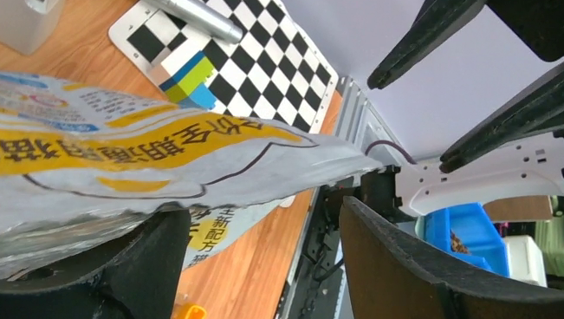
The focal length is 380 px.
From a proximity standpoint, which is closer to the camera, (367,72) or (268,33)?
(268,33)

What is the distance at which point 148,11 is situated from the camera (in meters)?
0.455

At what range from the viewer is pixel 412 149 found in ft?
3.009

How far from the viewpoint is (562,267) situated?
12.175 ft

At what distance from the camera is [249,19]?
596 mm

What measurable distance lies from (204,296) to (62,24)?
33.2 cm

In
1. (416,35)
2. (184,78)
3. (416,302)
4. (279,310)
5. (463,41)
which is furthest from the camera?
(463,41)

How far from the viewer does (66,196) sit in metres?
0.107

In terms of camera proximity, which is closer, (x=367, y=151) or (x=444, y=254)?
(x=444, y=254)

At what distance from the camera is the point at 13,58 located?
33.3 centimetres

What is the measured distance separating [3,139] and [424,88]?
2.545ft

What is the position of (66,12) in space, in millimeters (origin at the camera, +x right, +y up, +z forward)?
(-226, 154, 379)

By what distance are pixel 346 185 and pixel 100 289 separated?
608 millimetres

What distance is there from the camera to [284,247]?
0.543 metres

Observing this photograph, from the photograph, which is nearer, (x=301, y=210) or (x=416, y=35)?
(x=416, y=35)

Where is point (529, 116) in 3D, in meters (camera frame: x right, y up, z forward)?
(0.076, 0.013, 0.118)

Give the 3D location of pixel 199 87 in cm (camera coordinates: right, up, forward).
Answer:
(-10.0, 8.8, 45.0)

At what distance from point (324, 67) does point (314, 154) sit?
0.586 m

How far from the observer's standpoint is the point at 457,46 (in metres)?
0.687

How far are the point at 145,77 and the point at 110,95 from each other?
25.0 centimetres

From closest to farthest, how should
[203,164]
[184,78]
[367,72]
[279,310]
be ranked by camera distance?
[203,164] < [184,78] < [279,310] < [367,72]

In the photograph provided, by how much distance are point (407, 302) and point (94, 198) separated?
0.090 m

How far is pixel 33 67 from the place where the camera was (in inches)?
13.58
